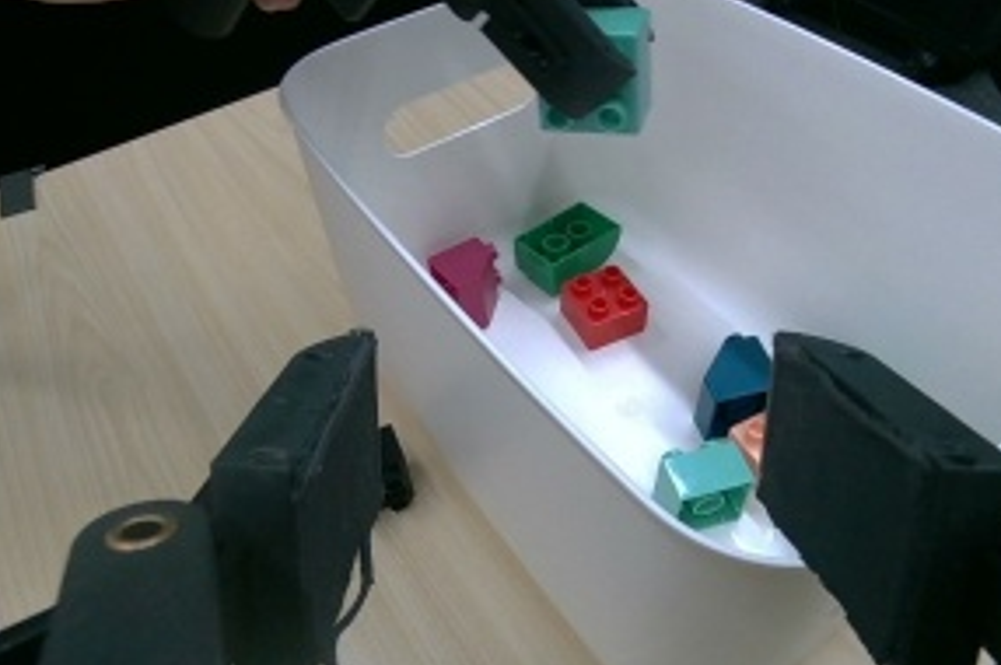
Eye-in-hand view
> Would a gripper nudging the small teal brick at pixel (x=705, y=481) straight to the image's vertical midline push it left or right?
left
> If the photo is cropped starting at the lower edge, would the small teal brick at pixel (x=705, y=481) be removed before the green brick at pixel (x=565, y=246)?
yes
